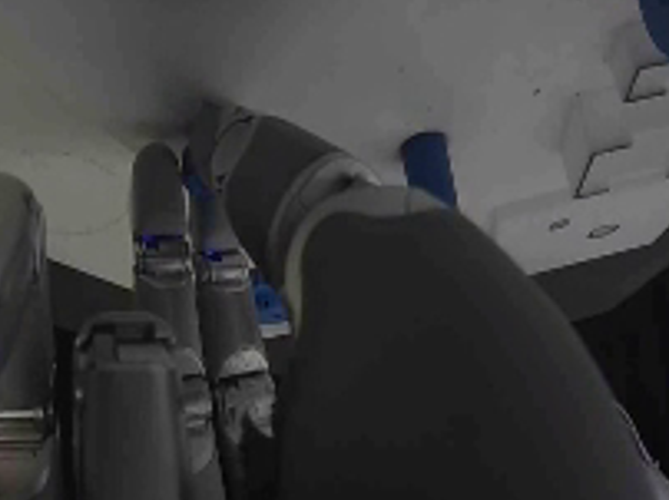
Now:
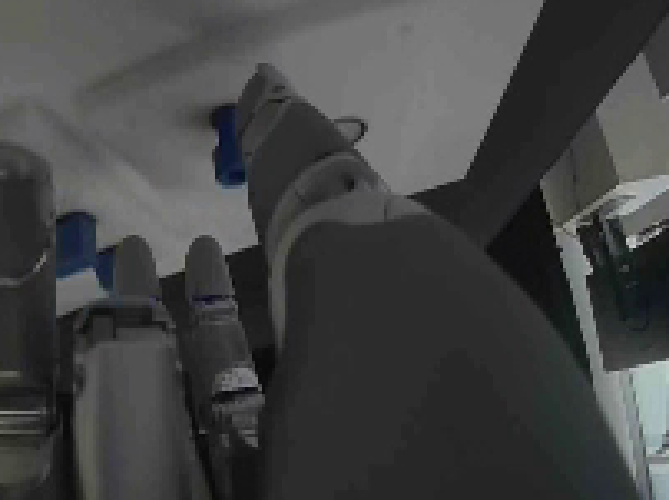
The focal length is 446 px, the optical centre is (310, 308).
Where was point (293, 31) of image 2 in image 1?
[609, 195]
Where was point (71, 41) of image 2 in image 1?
[513, 192]
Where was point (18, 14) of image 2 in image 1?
[501, 180]
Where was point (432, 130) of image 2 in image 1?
[643, 223]
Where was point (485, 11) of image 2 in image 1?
out of view
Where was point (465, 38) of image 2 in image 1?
out of view
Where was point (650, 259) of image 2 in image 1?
out of view
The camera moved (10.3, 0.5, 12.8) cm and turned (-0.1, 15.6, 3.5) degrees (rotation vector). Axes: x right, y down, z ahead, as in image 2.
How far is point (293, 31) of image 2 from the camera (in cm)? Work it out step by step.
In image 1: (609, 195)
Lens distortion: too large to triangulate
Estimated depth ~ 11.7 cm
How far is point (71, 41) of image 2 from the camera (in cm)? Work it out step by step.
In image 1: (513, 192)
Lens distortion: too large to triangulate
Estimated depth ~ 10.0 cm
